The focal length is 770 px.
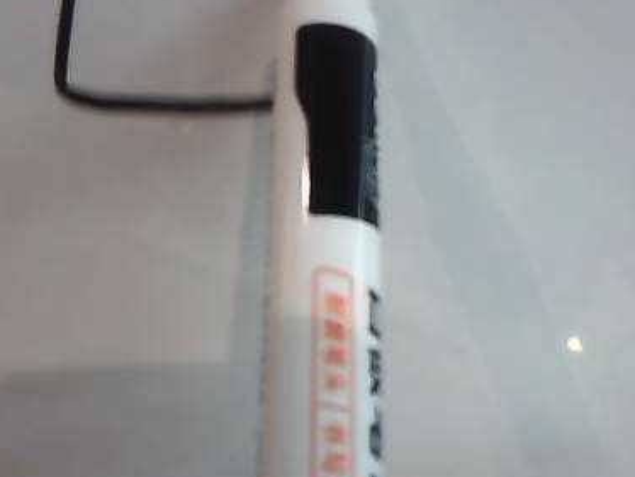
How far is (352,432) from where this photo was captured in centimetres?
9.0

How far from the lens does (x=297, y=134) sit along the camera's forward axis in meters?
0.10

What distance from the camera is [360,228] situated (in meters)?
0.10

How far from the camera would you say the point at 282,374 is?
0.09m

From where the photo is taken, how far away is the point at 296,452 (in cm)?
8.8

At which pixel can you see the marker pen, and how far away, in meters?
(333, 303), 0.093 meters

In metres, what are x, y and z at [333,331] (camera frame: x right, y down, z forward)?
(0.002, 0.011, 0.092)

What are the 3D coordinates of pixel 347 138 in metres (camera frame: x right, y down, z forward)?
(0.004, -0.013, 0.101)

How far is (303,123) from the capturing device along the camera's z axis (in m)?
0.10

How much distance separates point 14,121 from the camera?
0.16m

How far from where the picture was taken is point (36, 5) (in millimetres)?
154
